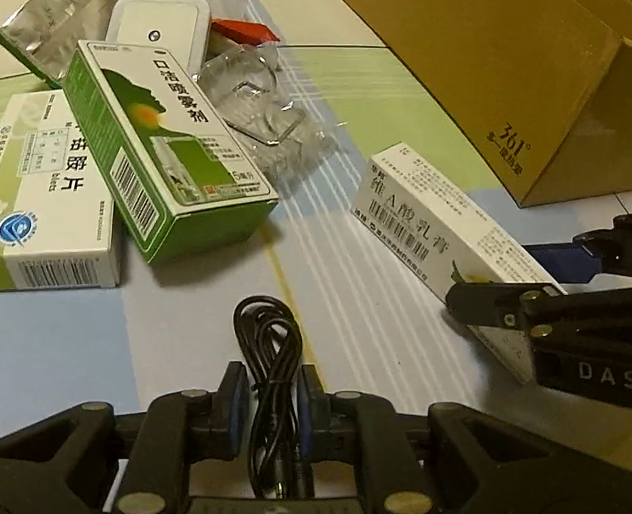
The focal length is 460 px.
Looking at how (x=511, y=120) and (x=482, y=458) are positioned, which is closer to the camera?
(x=482, y=458)

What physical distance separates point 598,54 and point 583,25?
18 millimetres

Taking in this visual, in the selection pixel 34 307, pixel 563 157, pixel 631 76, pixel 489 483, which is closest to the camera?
pixel 489 483

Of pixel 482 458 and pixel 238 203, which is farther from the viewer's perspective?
pixel 238 203

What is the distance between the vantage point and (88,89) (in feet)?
0.582

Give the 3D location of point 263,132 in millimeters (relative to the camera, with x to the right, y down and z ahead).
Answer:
(-28, -69, 243)

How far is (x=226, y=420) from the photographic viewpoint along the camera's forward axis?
99mm

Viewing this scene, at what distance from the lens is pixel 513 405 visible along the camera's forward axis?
18.9 cm

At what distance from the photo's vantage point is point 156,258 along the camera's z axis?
17.0cm

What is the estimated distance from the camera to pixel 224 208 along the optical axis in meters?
0.170

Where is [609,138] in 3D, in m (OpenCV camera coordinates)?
(0.189, -0.075, 0.240)

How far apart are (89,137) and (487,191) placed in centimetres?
23.1

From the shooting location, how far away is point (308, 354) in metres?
0.184

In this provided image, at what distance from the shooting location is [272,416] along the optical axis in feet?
0.457

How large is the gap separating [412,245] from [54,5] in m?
0.256

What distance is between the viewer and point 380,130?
288 millimetres

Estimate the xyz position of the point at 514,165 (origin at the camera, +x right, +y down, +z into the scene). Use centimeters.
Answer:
(12.7, -5.8, 26.8)

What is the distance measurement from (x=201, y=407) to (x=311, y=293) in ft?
0.344

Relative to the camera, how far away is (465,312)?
18.6cm

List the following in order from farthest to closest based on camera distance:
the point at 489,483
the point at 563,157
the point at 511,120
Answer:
the point at 511,120 → the point at 563,157 → the point at 489,483

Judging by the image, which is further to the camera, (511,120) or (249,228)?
(511,120)

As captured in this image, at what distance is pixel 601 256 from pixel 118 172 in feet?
0.678

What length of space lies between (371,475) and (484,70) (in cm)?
27.6
